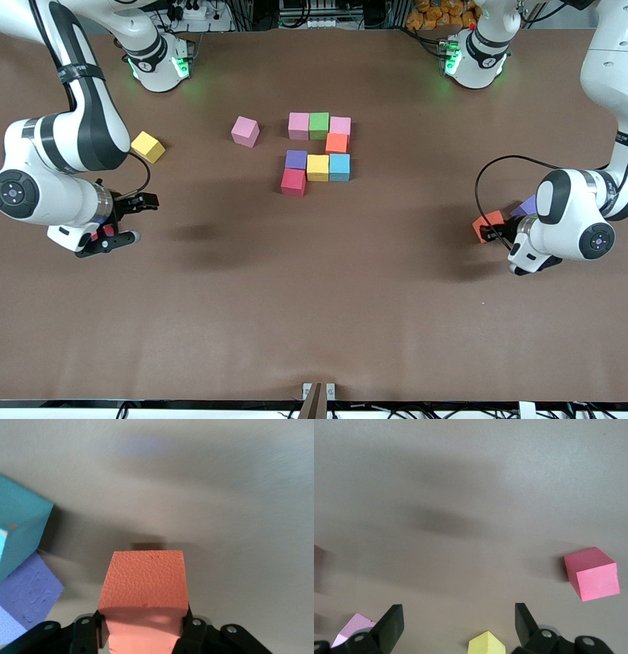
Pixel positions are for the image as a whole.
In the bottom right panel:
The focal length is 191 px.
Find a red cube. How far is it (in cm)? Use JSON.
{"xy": [592, 574], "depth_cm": 29.9}
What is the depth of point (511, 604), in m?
0.401
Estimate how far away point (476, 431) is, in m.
0.289
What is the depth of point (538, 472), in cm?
30.2
